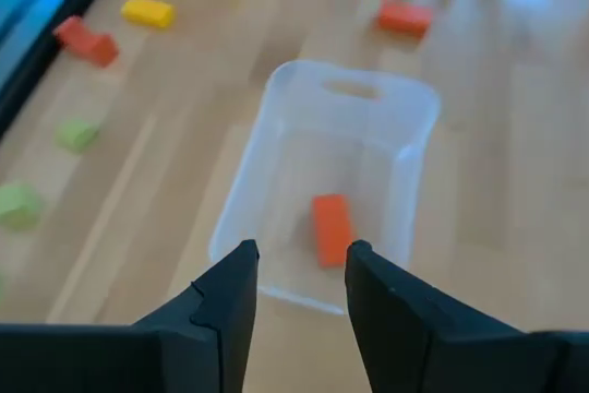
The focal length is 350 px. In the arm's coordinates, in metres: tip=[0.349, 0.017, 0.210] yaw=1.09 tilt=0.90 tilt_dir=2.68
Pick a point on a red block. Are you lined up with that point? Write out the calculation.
Red block: pixel (92, 45)
Going straight down, the gripper lands at: (287, 355)
Gap right in the image ≈ -0.219 m
Gap up in the image ≈ 0.325 m
Image right, in the arm's axes = (cos(yaw), sin(yaw)) = (cos(1.09), sin(1.09)) = (0.462, 0.887)
Image up, in the arm's axes = (-sin(yaw), cos(yaw)) = (-0.887, 0.462)
Move = gap right × image right + gap up × image up = -0.219 × (0.462, 0.887) + 0.325 × (-0.887, 0.462) = (-0.389, -0.044) m
Goal = tip + move = (0.349, 0.017) + (-0.389, -0.044) = (-0.040, -0.027) m
Length of the move = √((-0.389)² + (-0.044)²) = 0.391 m
Lined up (within 0.02 m)? 0.391 ≥ 0.02, so no
